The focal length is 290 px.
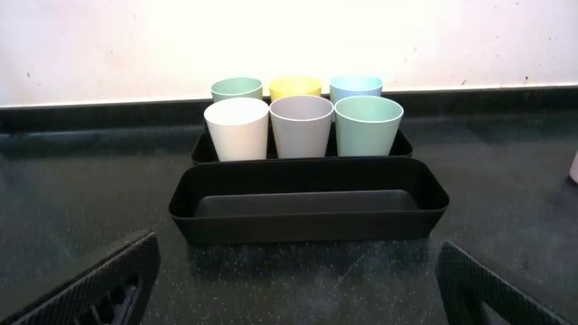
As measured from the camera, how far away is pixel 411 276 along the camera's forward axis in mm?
258

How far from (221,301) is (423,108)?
1.529 ft

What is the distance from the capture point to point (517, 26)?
48.9cm

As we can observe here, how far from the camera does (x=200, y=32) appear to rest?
486 mm

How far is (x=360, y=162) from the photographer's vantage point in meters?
0.339

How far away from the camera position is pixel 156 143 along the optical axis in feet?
1.645

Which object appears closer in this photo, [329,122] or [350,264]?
[350,264]

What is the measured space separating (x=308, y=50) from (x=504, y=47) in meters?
0.345

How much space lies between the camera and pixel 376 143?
35.3 centimetres

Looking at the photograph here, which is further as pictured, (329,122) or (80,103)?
(80,103)

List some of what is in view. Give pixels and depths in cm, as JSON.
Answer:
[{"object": "black bin", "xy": [200, 148], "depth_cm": 40.1}, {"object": "back wall", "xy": [289, 45], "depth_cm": 49.7}]

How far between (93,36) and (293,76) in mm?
345

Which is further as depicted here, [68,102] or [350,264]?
[68,102]

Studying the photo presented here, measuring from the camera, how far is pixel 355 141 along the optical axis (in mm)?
359

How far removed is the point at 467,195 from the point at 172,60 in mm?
494

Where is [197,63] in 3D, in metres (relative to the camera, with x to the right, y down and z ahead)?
(-0.150, -0.176, 0.514)

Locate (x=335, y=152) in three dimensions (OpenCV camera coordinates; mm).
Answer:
(74, -16, 411)

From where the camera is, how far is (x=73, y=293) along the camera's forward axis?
65mm
